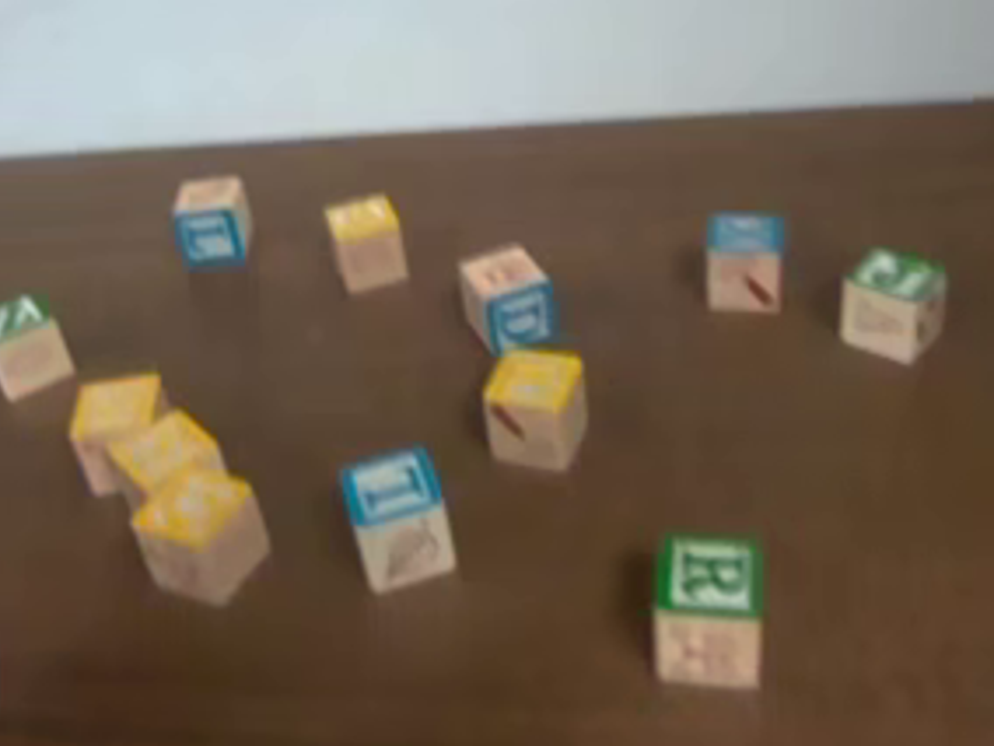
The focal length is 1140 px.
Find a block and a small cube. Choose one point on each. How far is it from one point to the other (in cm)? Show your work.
Block: pixel (708, 614), depth ≈ 32.5 cm
Small cube: pixel (894, 288), depth ≈ 44.6 cm
Gap across the image ≈ 12.8 cm
Depth gap = 44.6 − 32.5 = 12.1 cm
Total distance = √(gap across the image² + depth gap²) = √(12.8² + 12.1²) = 17.6 cm
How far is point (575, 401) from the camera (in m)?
0.419
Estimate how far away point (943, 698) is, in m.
0.328
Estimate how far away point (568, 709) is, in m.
0.338
